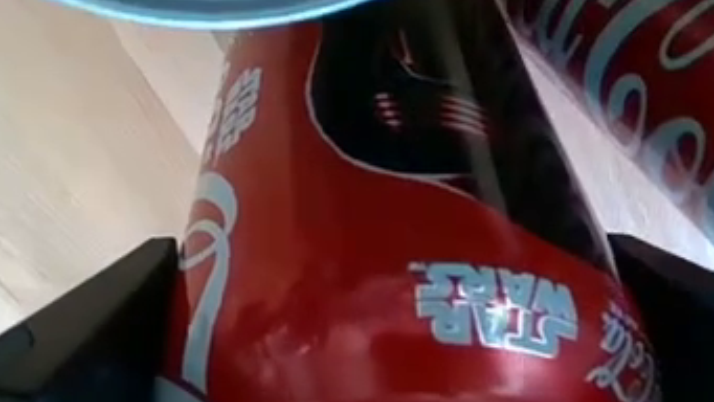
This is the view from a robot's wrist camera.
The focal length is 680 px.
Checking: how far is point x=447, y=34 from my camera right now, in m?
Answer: 0.104
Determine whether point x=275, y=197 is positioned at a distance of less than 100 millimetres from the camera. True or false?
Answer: true
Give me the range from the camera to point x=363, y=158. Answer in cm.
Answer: 8.4
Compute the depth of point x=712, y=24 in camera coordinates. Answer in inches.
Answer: 3.6
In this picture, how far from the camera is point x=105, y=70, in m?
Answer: 0.217
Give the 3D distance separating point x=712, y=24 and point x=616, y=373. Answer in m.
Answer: 0.049
